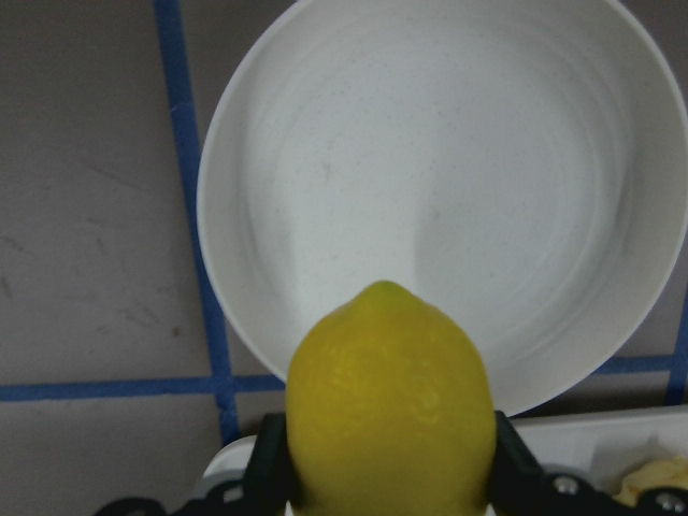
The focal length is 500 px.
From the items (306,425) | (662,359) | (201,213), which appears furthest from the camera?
(662,359)

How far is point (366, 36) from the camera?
194mm

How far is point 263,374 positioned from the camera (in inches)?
9.92

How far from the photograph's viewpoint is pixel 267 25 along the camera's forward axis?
198mm

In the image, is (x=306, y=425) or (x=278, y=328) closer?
(x=306, y=425)

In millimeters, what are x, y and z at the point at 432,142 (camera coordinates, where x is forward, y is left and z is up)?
(213, -37, 49)

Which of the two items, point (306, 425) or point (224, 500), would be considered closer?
point (224, 500)

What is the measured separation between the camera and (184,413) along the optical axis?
0.847 feet

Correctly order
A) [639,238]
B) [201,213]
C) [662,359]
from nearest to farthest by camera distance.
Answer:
[201,213] → [639,238] → [662,359]

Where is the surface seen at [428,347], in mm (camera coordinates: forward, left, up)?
(128, -21, -23)

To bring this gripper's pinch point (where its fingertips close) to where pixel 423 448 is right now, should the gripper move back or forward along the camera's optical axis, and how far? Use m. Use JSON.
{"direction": "back", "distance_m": 0.043}

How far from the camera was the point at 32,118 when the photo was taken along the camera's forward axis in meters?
0.21

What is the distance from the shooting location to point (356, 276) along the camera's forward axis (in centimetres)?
23.2

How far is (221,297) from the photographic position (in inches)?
8.07

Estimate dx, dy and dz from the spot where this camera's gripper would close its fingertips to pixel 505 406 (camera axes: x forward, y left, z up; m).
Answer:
(0.076, -0.063, -0.013)

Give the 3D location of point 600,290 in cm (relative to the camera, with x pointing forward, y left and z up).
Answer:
(23.1, -11.7, -1.5)

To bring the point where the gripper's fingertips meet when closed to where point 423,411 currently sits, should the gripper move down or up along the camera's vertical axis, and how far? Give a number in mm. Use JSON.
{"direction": "up", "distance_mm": 21}

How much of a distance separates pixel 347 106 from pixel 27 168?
0.14m

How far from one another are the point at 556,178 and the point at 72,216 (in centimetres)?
21.4

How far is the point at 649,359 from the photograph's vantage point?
258 mm

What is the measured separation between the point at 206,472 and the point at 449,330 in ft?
0.62

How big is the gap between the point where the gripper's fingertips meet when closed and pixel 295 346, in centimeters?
7.8

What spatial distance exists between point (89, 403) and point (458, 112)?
227 millimetres

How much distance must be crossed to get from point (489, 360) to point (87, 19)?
23.0 cm

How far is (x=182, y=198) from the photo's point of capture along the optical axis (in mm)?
219

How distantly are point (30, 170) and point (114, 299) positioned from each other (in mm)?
66
